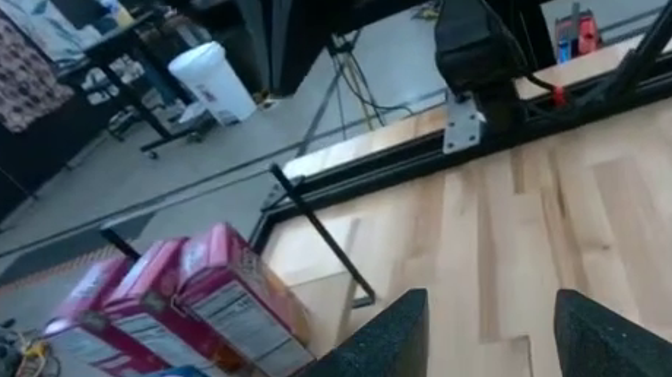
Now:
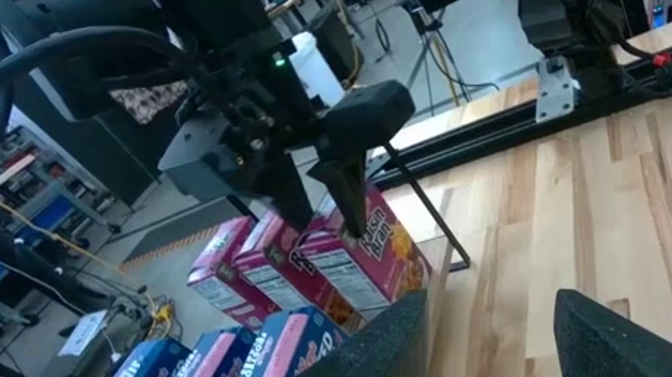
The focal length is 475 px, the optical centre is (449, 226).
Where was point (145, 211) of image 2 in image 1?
[16, 231]
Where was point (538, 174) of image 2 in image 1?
[445, 206]
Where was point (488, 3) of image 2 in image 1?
[405, 25]
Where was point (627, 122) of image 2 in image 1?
[530, 155]
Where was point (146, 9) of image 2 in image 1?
moved
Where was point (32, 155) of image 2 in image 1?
out of view
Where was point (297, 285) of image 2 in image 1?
[179, 334]
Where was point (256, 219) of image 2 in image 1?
[136, 257]
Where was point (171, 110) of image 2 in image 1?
[54, 116]
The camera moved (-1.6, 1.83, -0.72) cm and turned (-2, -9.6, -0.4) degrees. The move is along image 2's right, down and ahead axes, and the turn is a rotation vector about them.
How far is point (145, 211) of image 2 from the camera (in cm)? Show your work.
In image 1: (16, 231)
Lens distortion: too large to triangulate
Depth ≈ 476.8 cm
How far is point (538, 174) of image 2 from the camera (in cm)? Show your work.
In image 1: (445, 206)
Lens distortion: small
Corrected for the turn = (445, 206) rotated by (2, 9.6, 0.4) degrees = (526, 189)
Parallax in y = 189 − 174 = 15 px
Pixels from centre = 189 − 226 = -37 px
Depth = (focal length × move down − pixels from centre × move ahead) ÷ parallax = (475 × 1.83 − (-37) × (-0.72)) ÷ 15 = (869.25 − 26.64) ÷ 15 = 842.61 ÷ 15 = 56.2 cm
